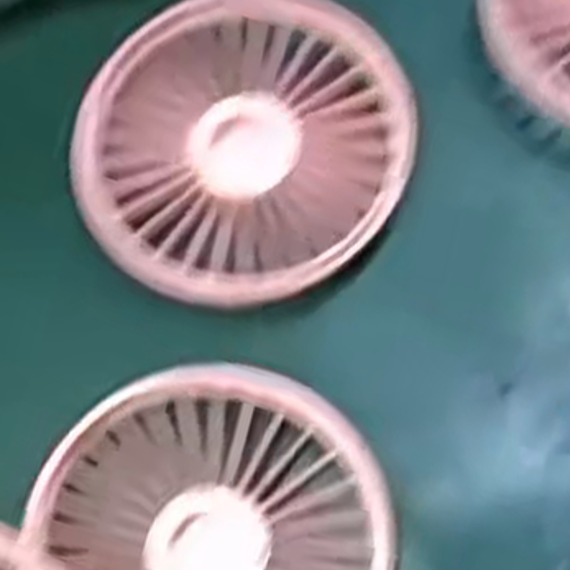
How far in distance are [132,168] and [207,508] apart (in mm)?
100

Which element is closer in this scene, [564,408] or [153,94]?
[564,408]

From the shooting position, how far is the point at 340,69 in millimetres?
372

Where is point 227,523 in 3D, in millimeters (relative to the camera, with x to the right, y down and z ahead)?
(-14, 59, 326)

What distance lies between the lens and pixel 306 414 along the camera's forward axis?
0.33 metres

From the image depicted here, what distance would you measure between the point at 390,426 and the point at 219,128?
0.10m

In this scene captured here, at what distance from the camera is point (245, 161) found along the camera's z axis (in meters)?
0.36

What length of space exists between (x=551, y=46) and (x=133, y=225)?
0.403 feet

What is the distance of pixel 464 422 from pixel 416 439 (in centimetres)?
1.3

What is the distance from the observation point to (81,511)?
328mm

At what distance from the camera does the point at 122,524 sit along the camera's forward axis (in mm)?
329

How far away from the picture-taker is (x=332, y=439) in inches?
13.09

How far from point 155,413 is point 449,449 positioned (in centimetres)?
7.7

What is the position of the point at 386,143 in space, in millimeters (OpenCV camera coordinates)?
(28, -38, 365)

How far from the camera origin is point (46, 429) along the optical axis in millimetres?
408

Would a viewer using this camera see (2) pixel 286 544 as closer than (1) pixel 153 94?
Yes

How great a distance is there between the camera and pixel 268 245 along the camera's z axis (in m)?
0.36

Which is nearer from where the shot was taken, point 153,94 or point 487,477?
point 487,477

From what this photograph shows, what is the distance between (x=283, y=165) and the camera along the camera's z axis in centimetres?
36.4

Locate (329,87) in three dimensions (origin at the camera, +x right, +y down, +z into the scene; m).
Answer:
(0.012, -0.054, 0.370)
